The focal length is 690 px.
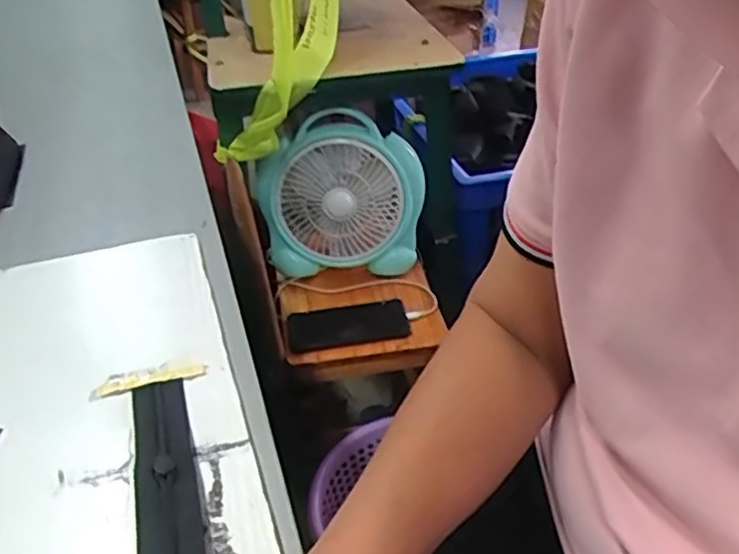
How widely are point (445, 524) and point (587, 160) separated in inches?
7.25

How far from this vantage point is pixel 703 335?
0.266 meters

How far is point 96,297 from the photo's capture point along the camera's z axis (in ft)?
1.894

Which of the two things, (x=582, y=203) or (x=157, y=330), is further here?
(x=157, y=330)

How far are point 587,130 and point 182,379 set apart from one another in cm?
29.5

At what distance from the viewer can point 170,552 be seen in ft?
1.078

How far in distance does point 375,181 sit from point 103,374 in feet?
1.689

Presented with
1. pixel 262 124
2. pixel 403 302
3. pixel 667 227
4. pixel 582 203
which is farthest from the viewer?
pixel 403 302

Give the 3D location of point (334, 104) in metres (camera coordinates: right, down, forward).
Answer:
(-0.046, -0.228, 0.911)

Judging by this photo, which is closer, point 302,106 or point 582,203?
point 582,203

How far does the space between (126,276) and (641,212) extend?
0.438 meters

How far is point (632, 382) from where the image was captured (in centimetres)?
30.3

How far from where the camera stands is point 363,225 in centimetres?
102.2

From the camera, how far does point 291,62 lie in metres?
0.890

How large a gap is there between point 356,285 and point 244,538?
2.291ft

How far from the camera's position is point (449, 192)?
42.34 inches

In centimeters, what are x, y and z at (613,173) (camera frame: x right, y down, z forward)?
(10.0, -4.2, 27.9)

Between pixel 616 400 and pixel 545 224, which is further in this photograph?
pixel 545 224

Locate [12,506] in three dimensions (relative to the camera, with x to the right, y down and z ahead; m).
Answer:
(-0.187, 0.120, 0.366)

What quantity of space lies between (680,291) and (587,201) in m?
0.054

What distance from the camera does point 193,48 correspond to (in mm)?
2694

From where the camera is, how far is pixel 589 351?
0.320 meters

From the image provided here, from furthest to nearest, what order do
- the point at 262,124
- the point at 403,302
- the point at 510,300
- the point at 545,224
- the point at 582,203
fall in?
the point at 403,302 → the point at 262,124 → the point at 510,300 → the point at 545,224 → the point at 582,203
